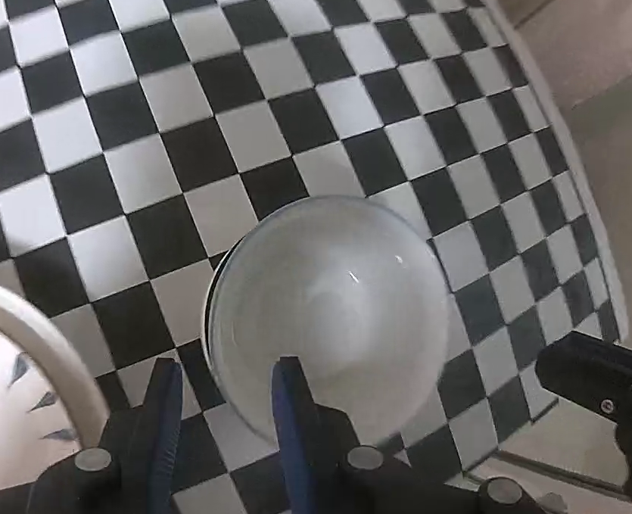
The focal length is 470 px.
> Find a black-and-white checkered mat. Give the pixel, then the depth in inches. Answer "missing" if you can't see it.
<144, 98>, 11.2 inches
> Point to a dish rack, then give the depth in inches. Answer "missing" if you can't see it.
missing
